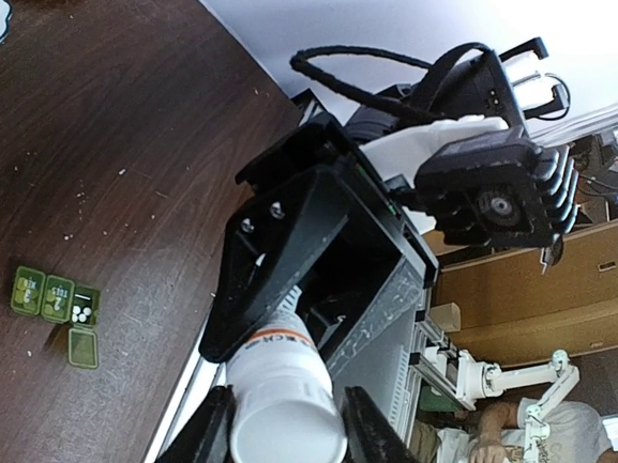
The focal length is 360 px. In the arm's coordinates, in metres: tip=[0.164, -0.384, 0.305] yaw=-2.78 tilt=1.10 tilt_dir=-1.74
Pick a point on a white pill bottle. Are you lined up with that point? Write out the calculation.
White pill bottle: at (288, 420)
Spot straight below the gripper: (288, 403)
Error right in the picture ~ -0.010 m
Error up in the picture ~ -0.003 m
Picture right, in the arm's axes = (cos(yaw), sin(yaw)) = (cos(-2.78), sin(-2.78)) = (-0.935, -0.354)
Picture up, in the arm's axes = (-sin(yaw), cos(yaw)) = (0.354, -0.935)
Move = error right * picture right + error up * picture up = -0.010 * (-0.935, -0.354) + (-0.003) * (0.354, -0.935) = (0.008, 0.006) m
Target = tip + move = (0.164, -0.384) + (0.008, 0.006) = (0.172, -0.378) m
Distance to move = sqrt(0.008**2 + 0.006**2) = 0.010 m
Lined up (within 0.02 m)? 0.010 < 0.02, so yes
